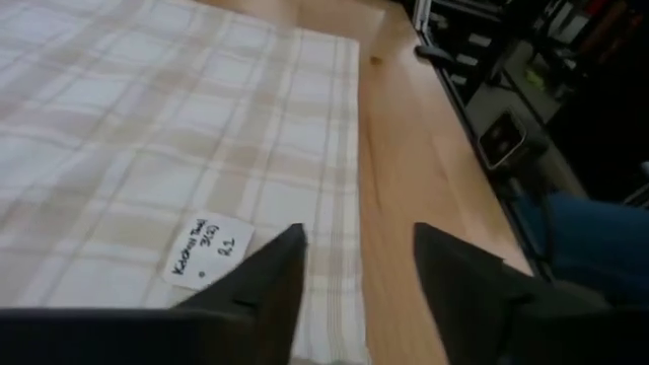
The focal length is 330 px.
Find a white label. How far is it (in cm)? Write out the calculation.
Pixel: (213, 241)
Edges: (193, 288), (222, 216)
Apparent size = sqrt((222 - 193)^2 + (288 - 216)^2) = 78 px
Physical size: about 4.5 cm
Distance from the camera = focal length * physical size / apparent size = 330 * 4.5 / 78 = 19.0 cm
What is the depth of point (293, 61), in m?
0.347
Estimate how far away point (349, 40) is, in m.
0.426
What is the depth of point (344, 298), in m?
0.186
